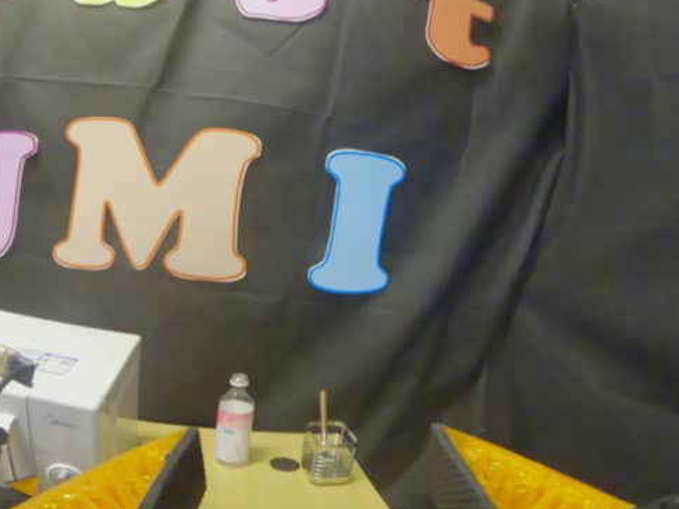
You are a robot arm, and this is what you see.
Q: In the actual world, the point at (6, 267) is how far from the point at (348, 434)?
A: Approx. 713 mm.
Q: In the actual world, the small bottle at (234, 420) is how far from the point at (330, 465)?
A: Approx. 179 mm.
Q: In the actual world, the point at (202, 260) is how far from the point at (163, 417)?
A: Approx. 363 mm.
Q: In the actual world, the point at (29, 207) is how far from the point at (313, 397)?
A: Approx. 685 mm.
